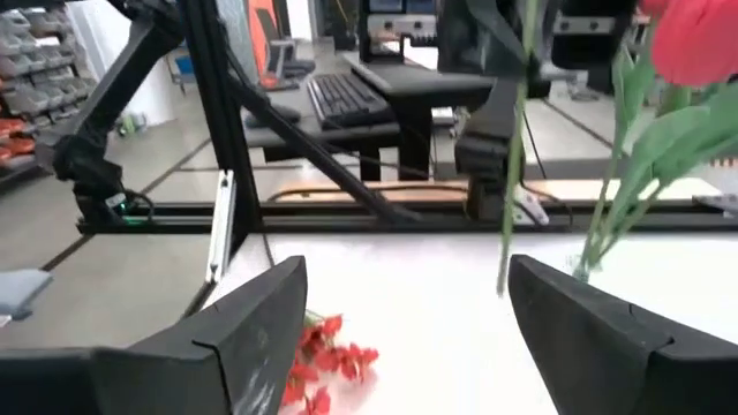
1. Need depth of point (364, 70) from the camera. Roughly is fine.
97 cm
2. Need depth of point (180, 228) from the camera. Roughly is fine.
59 cm
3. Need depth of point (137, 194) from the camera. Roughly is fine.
65 cm
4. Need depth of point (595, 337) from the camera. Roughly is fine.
7 cm
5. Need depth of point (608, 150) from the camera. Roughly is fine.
290 cm
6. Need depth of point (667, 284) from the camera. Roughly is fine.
44 cm
